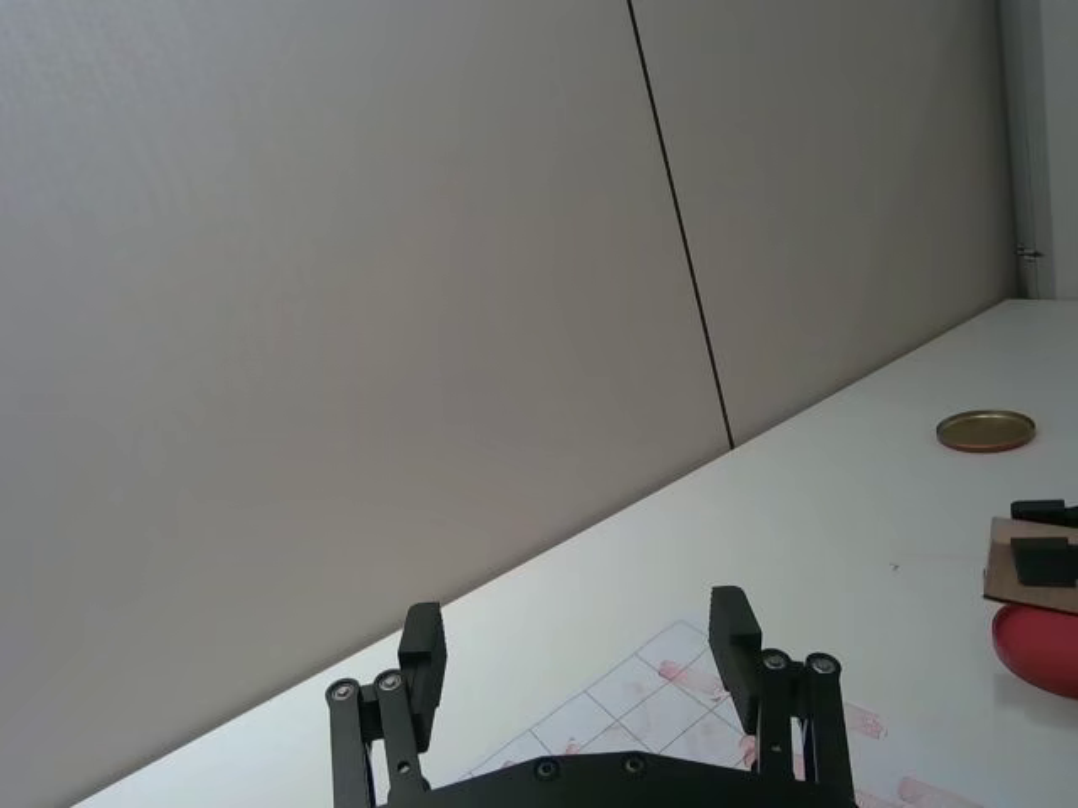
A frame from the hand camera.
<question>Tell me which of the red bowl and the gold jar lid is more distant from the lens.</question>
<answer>The gold jar lid.</answer>
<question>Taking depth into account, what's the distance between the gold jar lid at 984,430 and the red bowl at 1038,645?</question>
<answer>About 9.9 in.</answer>
